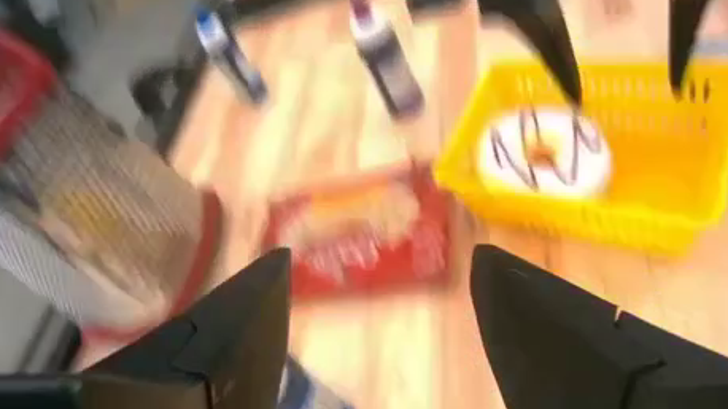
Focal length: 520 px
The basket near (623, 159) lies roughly 29.5 cm from the fingertips.
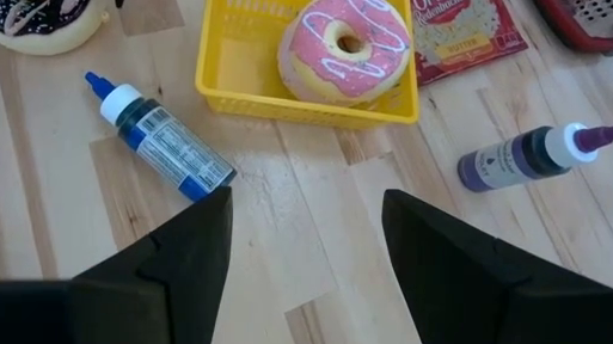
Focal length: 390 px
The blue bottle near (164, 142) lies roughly 15.6 cm from the fingertips.
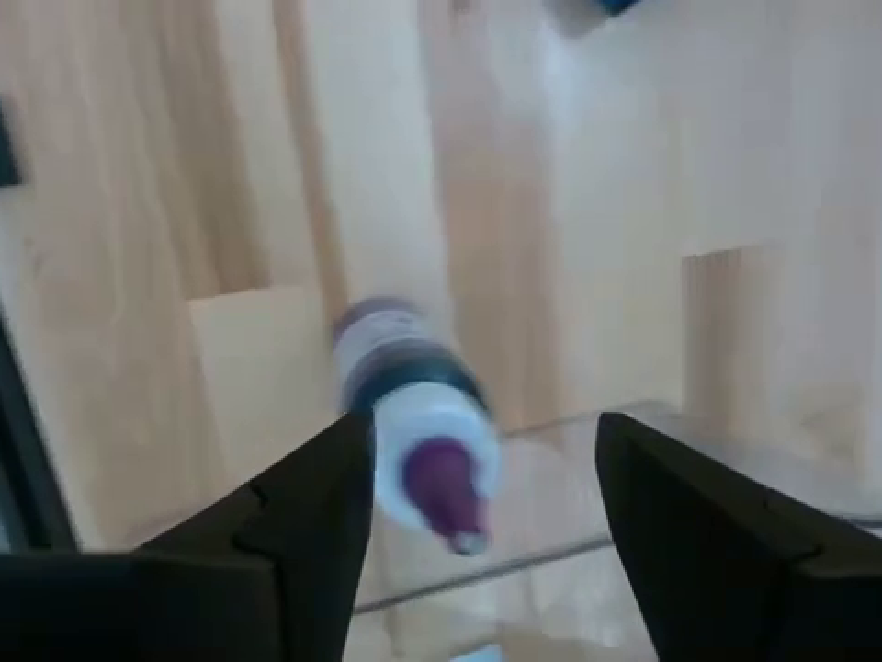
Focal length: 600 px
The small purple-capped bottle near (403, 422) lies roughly 1.8 cm from the fingertips.
